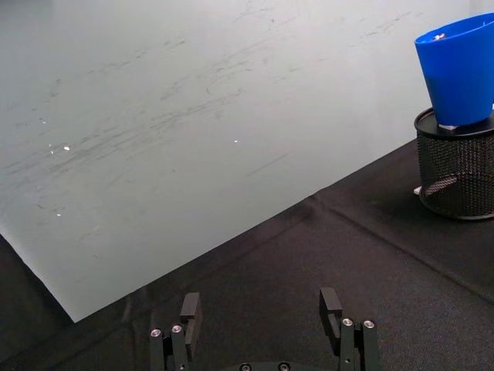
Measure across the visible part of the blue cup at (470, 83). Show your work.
Actual size ≈ 9.4 cm
Opposite edges: (452, 22), (481, 121)
Size in the image = √((481 − 452)² + (121 − 22)²) = 103 px
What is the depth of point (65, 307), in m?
0.68
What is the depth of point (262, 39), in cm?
66.4
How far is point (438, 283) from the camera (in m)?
0.26
